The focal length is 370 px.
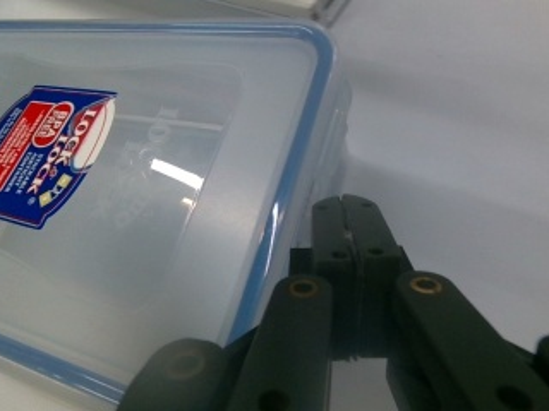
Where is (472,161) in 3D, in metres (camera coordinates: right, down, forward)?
(0.085, -0.019, 0.152)

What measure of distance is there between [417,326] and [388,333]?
19 mm

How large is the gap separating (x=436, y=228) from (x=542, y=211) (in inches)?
1.60

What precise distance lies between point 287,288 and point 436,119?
0.423ft

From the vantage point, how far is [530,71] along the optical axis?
6.30 inches

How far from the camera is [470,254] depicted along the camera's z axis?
139 millimetres

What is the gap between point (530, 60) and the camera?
0.162 meters

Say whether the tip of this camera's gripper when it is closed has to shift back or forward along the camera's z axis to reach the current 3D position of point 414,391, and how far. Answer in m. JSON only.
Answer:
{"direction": "back", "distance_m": 0.045}

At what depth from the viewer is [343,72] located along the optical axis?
0.623ft

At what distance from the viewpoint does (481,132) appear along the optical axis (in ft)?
0.512

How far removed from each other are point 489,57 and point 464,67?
0.013 meters

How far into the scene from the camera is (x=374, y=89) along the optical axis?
0.598ft

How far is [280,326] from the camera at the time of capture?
6.4 cm

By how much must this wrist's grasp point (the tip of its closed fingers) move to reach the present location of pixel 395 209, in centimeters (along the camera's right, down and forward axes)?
(3.3, -0.5, 4.4)

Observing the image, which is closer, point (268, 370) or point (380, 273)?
point (268, 370)

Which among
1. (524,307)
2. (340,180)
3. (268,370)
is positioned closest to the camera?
(268,370)

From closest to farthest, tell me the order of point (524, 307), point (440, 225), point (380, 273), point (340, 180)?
point (380, 273), point (524, 307), point (440, 225), point (340, 180)

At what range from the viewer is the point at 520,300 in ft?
0.417

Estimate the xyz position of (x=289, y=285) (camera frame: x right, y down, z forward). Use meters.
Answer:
(0.003, 0.016, 0.076)

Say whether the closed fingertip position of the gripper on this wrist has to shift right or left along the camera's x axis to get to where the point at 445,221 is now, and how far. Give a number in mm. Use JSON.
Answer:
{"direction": "right", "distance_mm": 51}

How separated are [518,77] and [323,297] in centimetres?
15.6

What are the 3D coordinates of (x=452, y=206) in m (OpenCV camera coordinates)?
(0.073, 0.000, 0.148)

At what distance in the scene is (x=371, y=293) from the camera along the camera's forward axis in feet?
0.264

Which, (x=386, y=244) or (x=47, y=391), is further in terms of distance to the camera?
(x=47, y=391)

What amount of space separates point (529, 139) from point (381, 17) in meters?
0.105

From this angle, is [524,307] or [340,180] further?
[340,180]

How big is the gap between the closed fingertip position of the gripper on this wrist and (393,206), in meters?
0.055
